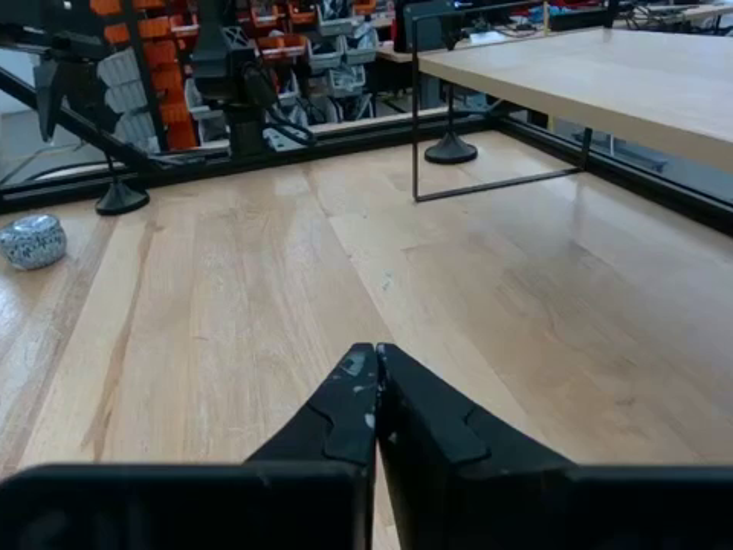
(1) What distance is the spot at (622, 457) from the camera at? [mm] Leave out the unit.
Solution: 248
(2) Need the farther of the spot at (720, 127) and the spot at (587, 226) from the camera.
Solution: spot at (587, 226)
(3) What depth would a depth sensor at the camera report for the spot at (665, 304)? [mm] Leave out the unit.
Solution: 355
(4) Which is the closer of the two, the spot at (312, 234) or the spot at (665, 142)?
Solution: spot at (665, 142)
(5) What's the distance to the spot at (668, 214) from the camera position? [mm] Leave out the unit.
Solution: 476
